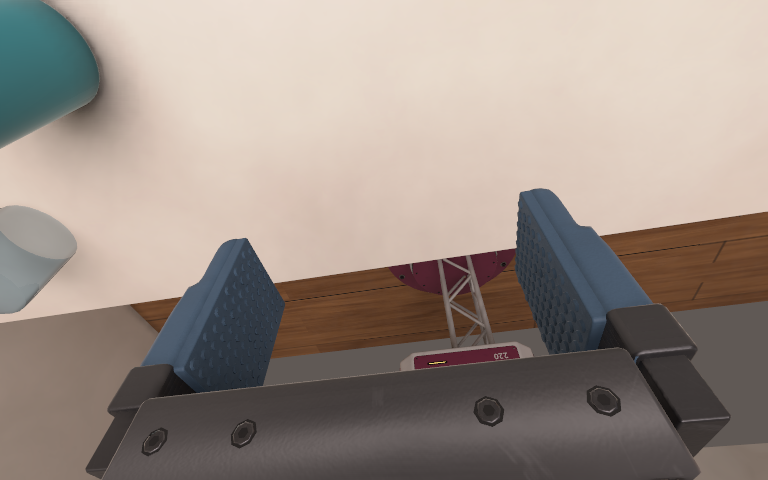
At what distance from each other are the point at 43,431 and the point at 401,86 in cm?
182.4

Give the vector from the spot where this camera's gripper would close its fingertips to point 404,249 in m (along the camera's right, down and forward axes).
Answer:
(0.027, 0.007, 0.339)

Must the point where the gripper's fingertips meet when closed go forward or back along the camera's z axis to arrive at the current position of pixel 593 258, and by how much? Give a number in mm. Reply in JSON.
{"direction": "back", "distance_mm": 46}

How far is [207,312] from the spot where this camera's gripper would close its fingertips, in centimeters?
6.2

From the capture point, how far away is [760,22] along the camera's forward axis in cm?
30.3

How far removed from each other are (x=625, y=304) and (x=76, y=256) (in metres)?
0.623

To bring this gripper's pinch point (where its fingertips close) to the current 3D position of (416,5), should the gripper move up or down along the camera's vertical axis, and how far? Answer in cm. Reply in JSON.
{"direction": "up", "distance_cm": 20.4}

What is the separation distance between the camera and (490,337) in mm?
1031

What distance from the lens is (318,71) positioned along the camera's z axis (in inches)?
12.90

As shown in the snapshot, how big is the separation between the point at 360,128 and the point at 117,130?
0.254 m

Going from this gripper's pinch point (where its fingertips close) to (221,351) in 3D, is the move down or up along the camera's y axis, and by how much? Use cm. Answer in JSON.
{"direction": "down", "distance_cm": 2.6}

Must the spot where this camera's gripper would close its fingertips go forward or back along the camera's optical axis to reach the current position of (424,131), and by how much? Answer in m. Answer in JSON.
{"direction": "forward", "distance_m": 0.234}

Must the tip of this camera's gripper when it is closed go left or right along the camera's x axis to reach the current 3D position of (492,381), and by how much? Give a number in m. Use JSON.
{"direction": "right", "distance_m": 0.018}

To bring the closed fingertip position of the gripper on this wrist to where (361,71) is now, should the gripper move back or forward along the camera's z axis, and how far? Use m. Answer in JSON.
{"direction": "forward", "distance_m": 0.196}

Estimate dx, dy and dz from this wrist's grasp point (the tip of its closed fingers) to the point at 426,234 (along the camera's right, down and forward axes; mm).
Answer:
(54, -13, 323)

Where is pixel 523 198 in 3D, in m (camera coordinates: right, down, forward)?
(0.044, -0.013, 0.110)

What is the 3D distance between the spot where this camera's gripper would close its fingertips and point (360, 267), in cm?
36.4

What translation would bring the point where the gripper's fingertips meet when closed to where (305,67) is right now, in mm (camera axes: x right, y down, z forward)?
(-74, -167, 194)

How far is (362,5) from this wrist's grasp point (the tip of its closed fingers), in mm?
262

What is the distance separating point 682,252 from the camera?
152.2 cm
